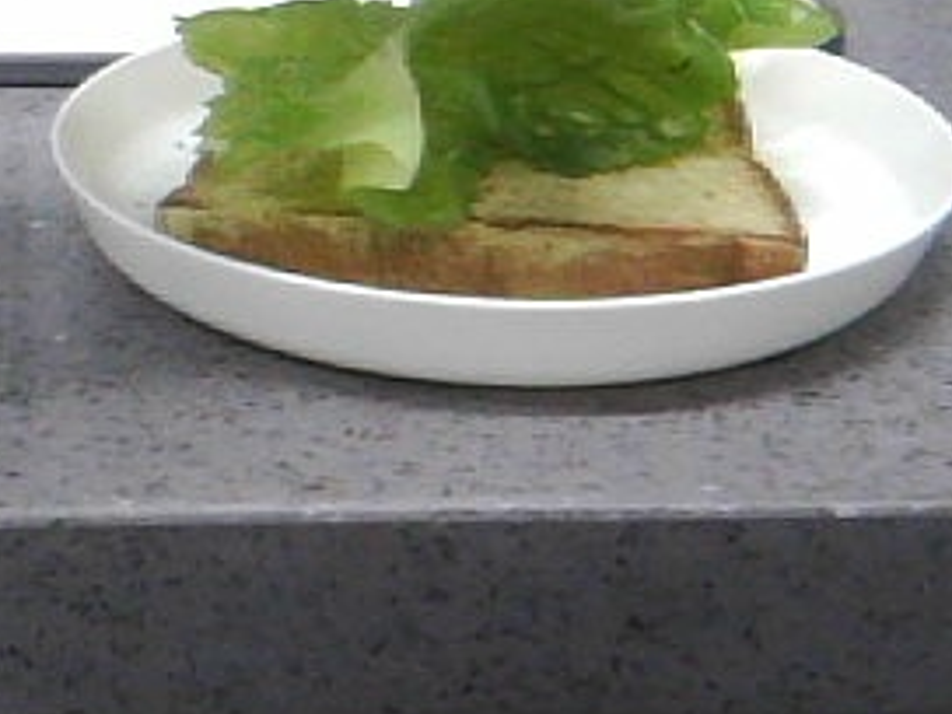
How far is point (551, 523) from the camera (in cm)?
26.2
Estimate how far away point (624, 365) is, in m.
0.282
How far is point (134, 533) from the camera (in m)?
0.261
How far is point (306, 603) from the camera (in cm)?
26.7
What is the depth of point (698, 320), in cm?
27.8
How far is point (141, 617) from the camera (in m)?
0.267
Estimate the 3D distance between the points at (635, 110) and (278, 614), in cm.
13.3
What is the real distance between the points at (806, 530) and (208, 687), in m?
0.096
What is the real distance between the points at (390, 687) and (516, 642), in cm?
2.1
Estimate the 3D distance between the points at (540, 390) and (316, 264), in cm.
5.0
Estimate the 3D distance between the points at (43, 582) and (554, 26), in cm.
15.3
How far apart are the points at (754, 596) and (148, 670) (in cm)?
9.5
